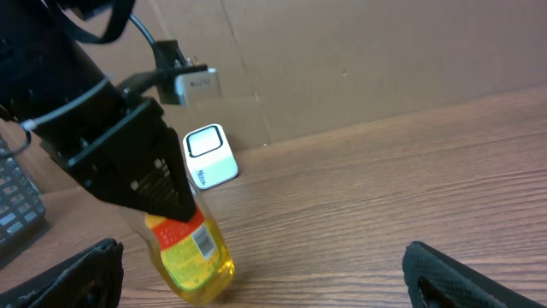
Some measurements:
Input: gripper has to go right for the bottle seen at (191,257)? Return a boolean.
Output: False
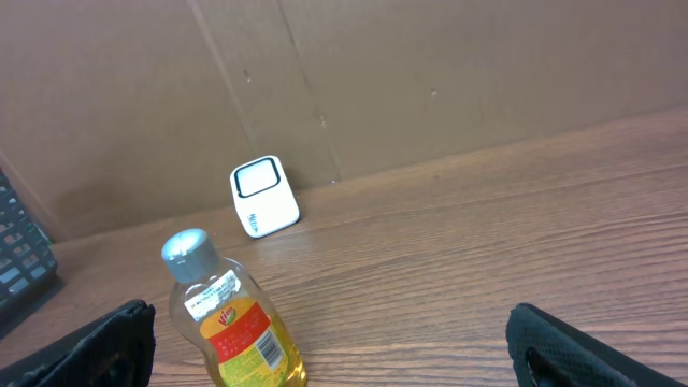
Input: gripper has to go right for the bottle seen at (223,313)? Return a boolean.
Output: False
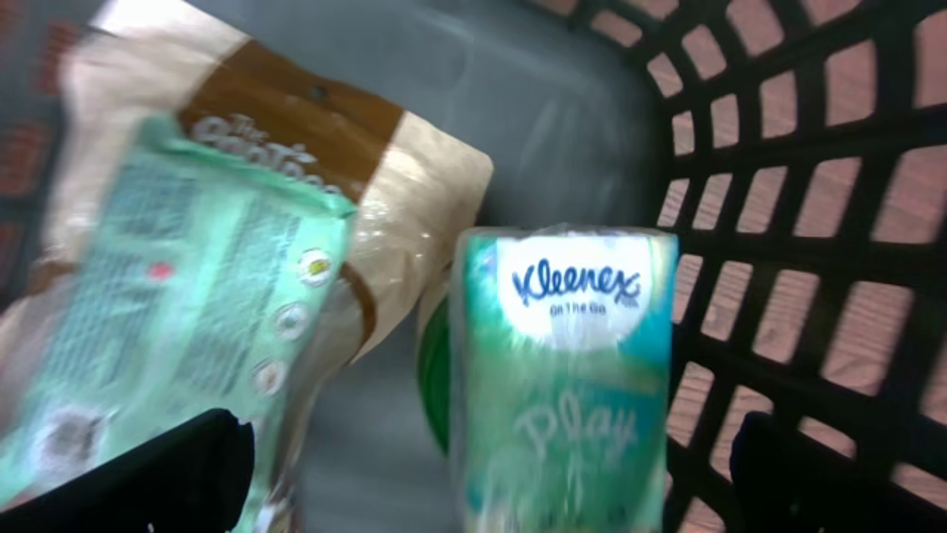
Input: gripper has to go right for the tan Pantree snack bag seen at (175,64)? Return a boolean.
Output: False
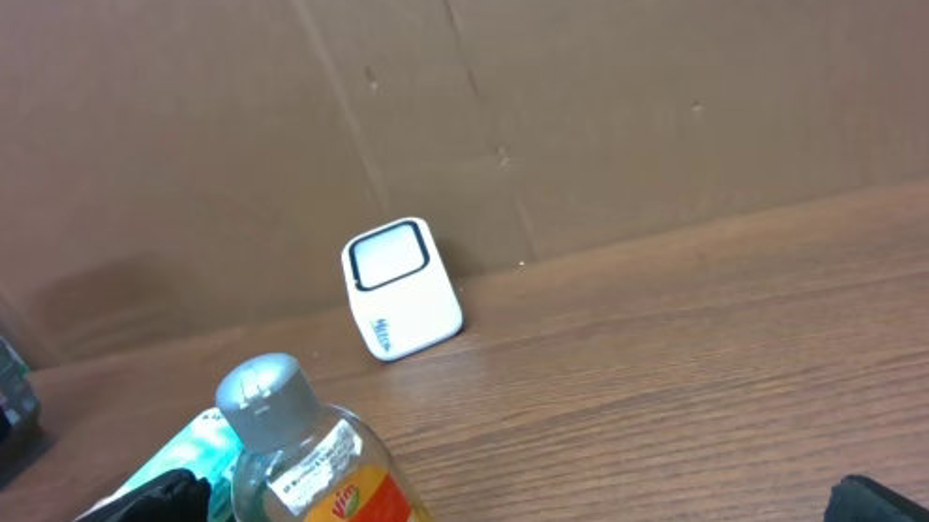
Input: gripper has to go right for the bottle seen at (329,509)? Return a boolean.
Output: False
